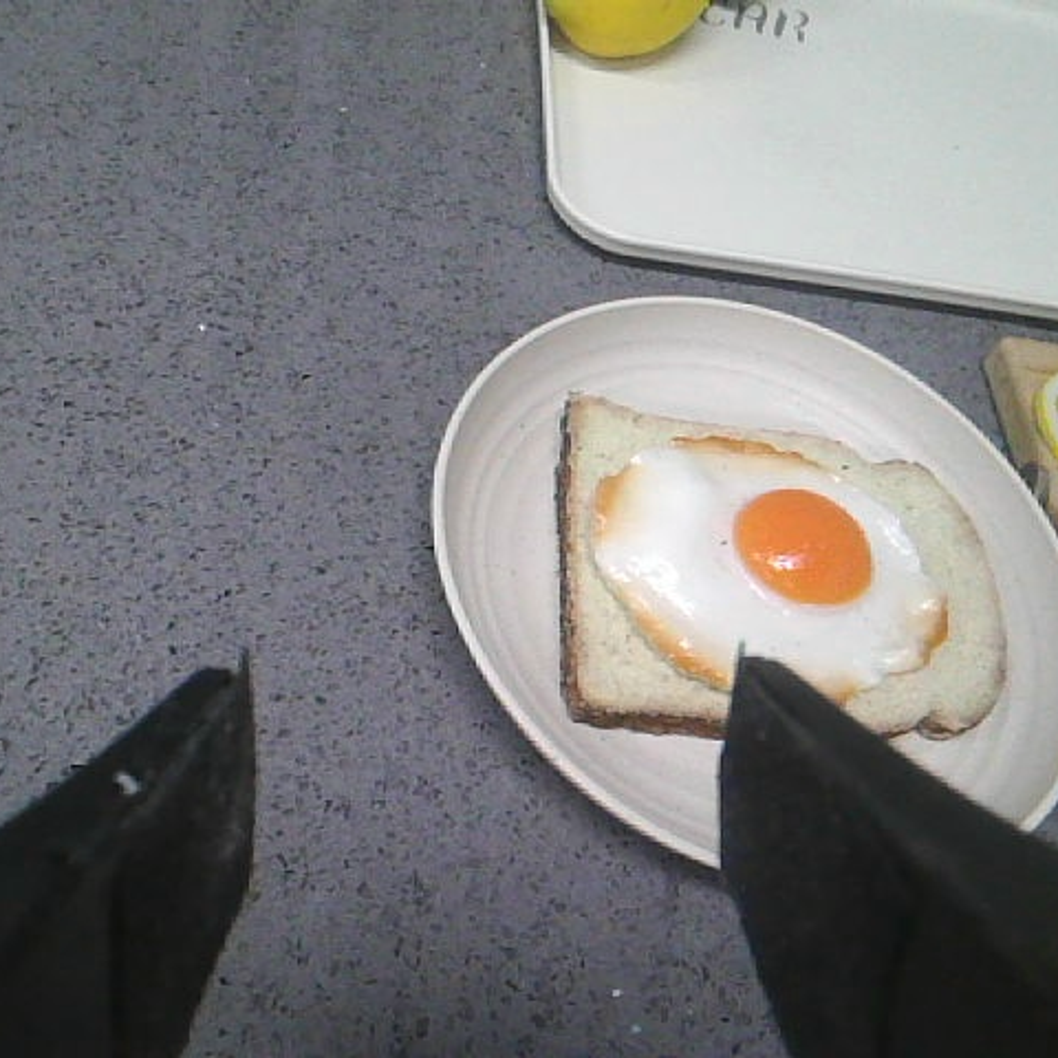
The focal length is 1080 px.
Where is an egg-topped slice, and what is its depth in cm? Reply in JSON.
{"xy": [730, 545], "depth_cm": 31.4}
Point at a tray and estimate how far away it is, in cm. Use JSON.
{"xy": [951, 153], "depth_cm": 50.9}
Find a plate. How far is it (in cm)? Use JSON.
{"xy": [691, 358], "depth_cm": 37.8}
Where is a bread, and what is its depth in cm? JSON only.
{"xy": [618, 682], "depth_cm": 29.0}
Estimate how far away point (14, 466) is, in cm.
30.9
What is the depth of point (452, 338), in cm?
37.4
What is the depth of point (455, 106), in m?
0.451
